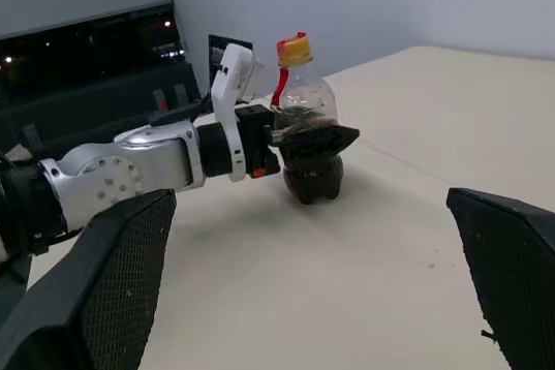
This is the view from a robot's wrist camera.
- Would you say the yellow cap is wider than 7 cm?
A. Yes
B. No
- B
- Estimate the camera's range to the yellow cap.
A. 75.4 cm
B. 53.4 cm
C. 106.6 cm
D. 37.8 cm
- D
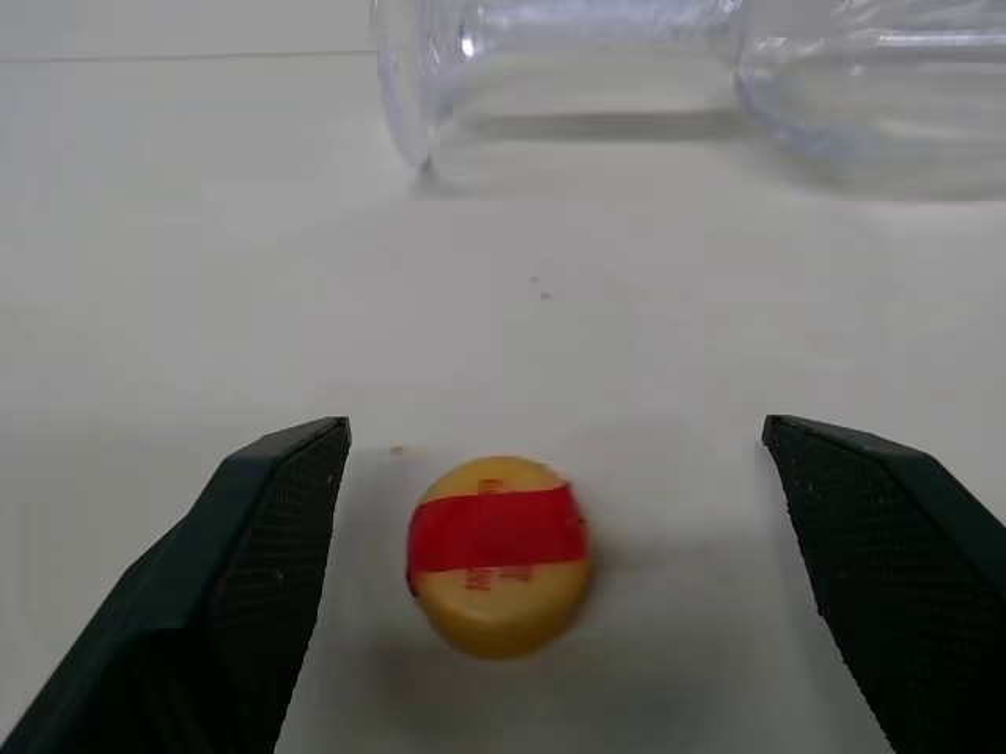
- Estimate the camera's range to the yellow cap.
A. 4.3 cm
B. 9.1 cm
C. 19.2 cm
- B
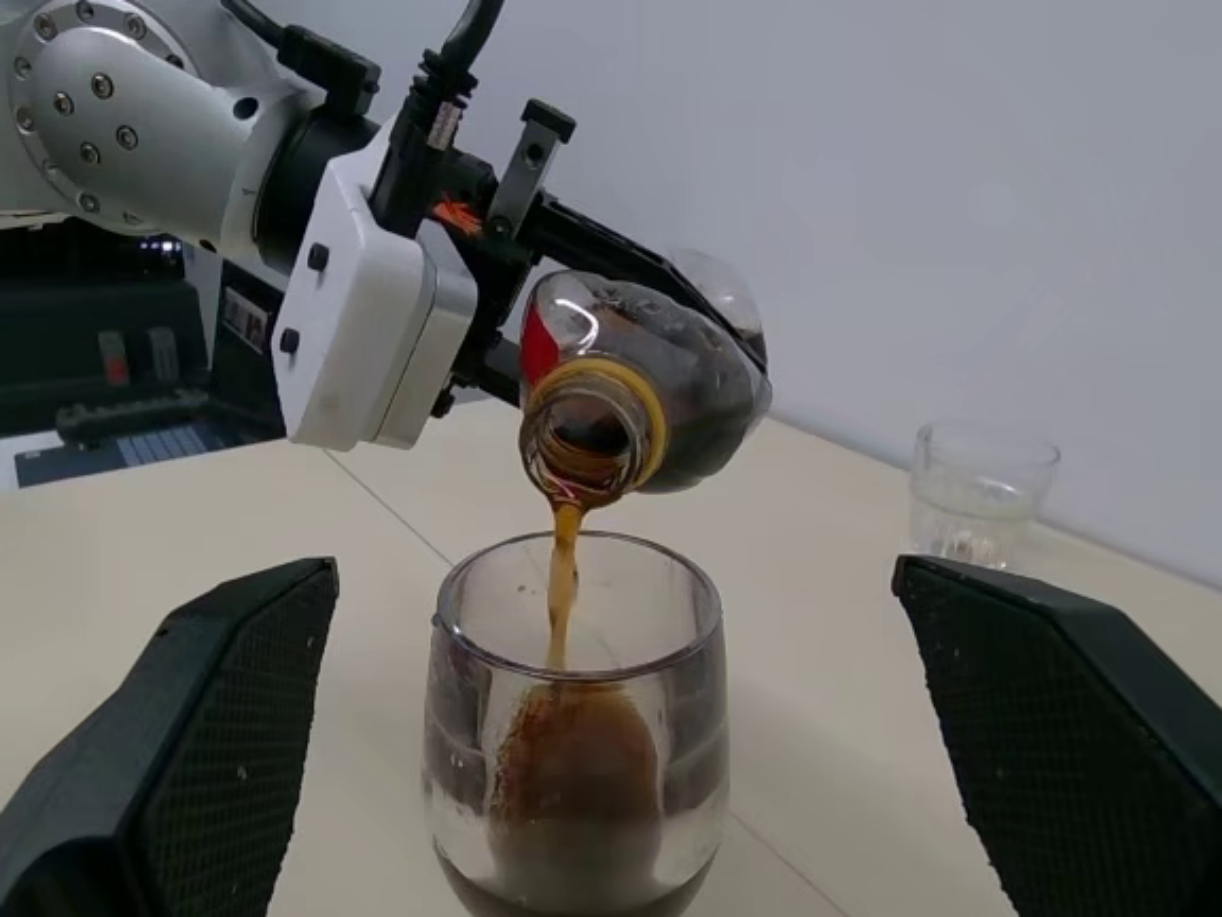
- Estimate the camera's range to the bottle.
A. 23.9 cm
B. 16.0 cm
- B
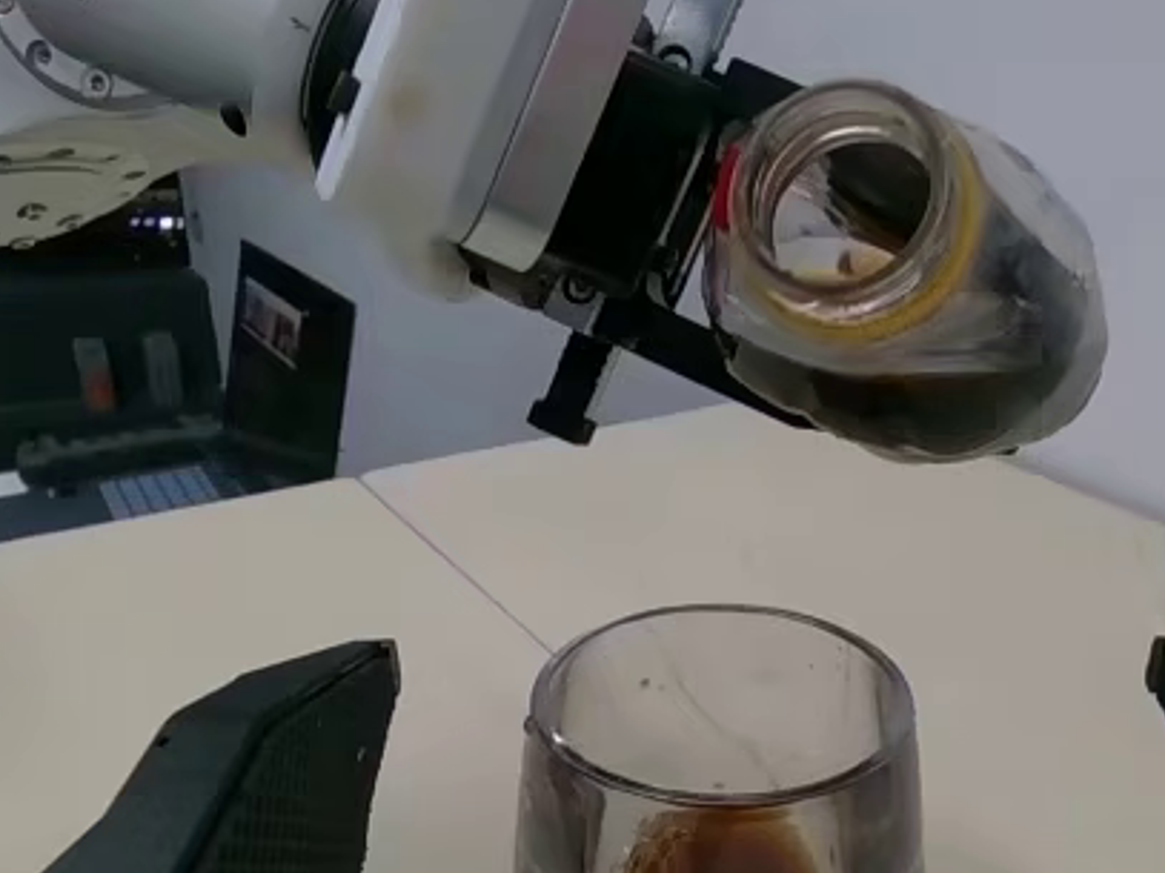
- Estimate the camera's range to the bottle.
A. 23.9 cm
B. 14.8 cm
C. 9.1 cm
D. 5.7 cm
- B
